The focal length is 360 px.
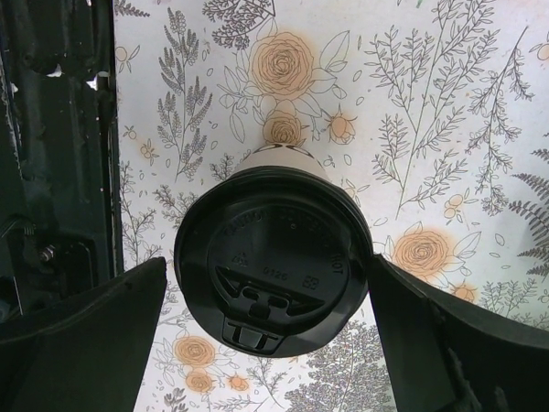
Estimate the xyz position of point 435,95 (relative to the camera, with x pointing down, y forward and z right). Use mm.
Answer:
(-70, 230, 102)

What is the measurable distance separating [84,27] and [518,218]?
12.74 inches

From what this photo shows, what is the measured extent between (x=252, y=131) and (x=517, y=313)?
26.2 centimetres

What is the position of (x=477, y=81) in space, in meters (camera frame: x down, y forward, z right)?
(-0.078, 0.226, 0.126)

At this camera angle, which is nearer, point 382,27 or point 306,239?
point 306,239

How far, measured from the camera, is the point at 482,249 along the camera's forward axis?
27.3cm

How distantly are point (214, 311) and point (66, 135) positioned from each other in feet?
0.606

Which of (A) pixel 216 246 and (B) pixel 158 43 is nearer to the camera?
(A) pixel 216 246

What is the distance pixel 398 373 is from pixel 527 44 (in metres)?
0.213

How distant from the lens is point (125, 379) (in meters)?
0.106

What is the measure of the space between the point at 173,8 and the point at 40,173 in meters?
0.158

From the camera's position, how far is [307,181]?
0.471 feet

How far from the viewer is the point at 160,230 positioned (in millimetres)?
281

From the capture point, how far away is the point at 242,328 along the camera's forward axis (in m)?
0.160

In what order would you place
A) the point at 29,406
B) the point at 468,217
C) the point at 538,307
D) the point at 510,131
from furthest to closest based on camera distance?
the point at 538,307
the point at 468,217
the point at 510,131
the point at 29,406

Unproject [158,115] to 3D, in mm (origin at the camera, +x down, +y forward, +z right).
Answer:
(-61, 244, -79)

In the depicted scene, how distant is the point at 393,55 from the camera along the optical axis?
0.729 ft

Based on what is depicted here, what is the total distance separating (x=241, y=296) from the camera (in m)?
0.156

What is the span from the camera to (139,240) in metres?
0.286

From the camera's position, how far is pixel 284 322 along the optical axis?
15.9 centimetres

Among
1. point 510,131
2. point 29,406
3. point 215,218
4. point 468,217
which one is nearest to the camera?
point 29,406

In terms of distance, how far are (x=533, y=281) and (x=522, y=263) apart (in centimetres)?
2.2

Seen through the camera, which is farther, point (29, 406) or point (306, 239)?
point (306, 239)
